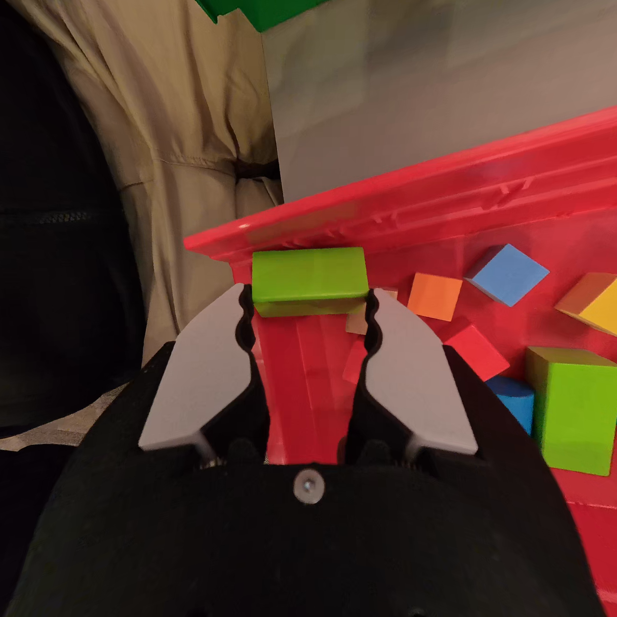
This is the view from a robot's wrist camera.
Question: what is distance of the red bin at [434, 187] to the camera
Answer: Roughly 9.1 centimetres.

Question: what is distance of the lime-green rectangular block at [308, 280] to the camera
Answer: Roughly 13.6 centimetres.

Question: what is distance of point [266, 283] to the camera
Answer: Roughly 13.5 centimetres.

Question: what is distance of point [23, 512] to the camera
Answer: Roughly 21.1 centimetres.

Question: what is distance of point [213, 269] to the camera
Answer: Roughly 25.2 centimetres.

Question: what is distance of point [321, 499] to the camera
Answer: Roughly 4.8 centimetres.

